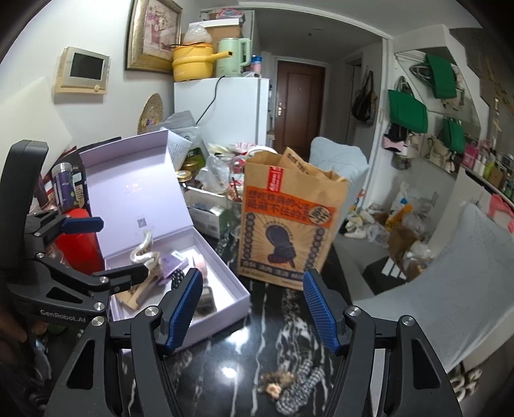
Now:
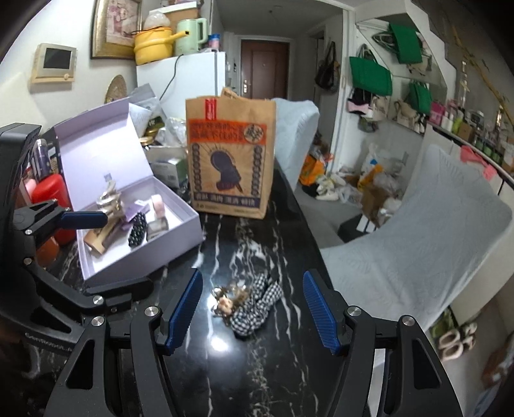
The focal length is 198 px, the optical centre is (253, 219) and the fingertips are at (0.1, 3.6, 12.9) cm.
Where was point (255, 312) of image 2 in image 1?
[299, 396]
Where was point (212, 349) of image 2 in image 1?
out of view
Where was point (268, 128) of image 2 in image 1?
[336, 211]
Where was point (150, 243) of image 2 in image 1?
[198, 322]
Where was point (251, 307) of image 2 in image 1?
[296, 391]
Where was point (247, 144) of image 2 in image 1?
[310, 225]
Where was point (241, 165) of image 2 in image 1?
[299, 244]
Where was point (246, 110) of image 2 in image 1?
[317, 190]
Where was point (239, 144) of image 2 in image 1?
[301, 223]
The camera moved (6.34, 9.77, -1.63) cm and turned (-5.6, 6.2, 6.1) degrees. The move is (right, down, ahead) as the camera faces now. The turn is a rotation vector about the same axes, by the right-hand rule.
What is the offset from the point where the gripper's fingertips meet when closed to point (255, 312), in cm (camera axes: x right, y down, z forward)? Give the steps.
Match in image 1: (299, 396)
Lens distortion: too large to triangulate
Depth by eye: about 22.6 cm
Right of the camera: about 0.3 cm
Down from the camera: about 11.6 cm
From the fingertips = (right, down, depth) - fingertips = (0.3, 11.6, 22.6) - (0.1, 3.6, 12.9) = (0.2, 8.0, 9.7) cm
Between the fingers? no
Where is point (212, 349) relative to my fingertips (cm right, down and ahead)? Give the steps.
Match in image 1: out of view, so can't triangulate
Depth by eye: about 20.3 cm
Right of the camera: about -5.0 cm
Down from the camera: about 16.2 cm
From the fingertips = (right, down, depth) - fingertips = (-5.0, 16.2, 20.3) - (0.1, 3.6, 12.9) = (-5.1, 12.6, 7.4) cm
Between the fingers? no
